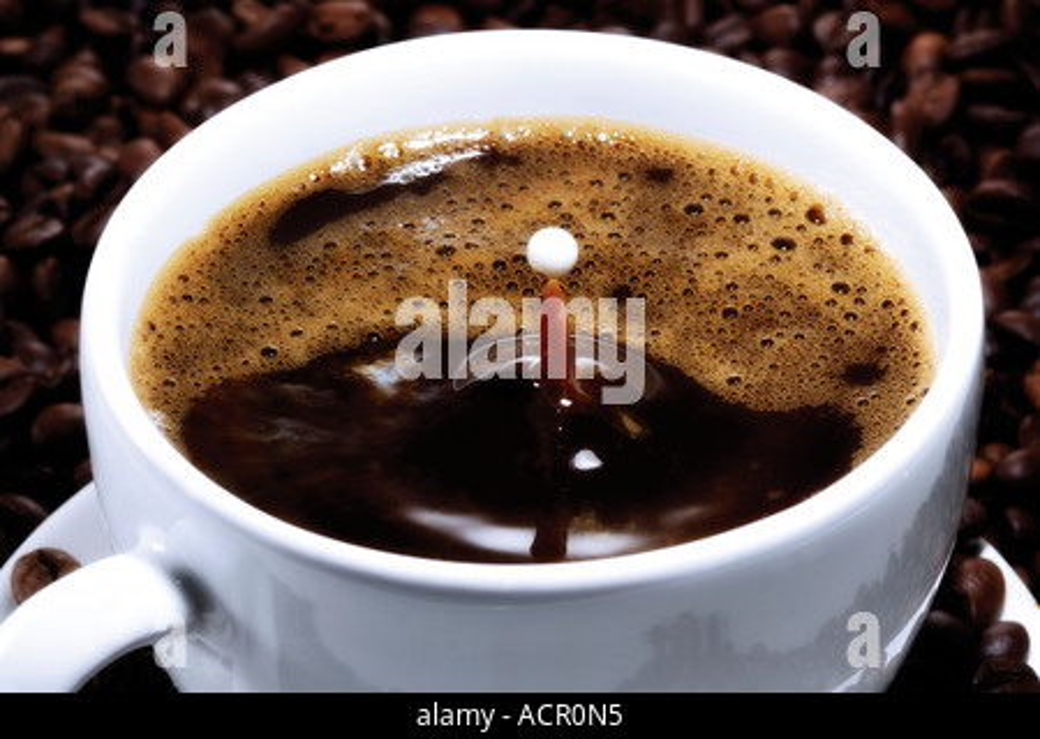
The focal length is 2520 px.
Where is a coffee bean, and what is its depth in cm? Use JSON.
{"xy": [974, 592], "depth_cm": 31.3}
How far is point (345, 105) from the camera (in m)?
0.293
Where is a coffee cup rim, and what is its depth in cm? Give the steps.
Pixel: (567, 571)
Endpoints: (88, 356), (976, 336)
Apparent span = √((976 − 88)² + (356 − 336)²) = 888 px
Actual span ≈ 8.2 cm
Depth = focal length × actual span / apparent span = 2520 × 8.2 / 888 = 23.3 cm
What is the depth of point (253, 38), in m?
0.397
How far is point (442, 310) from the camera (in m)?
0.275
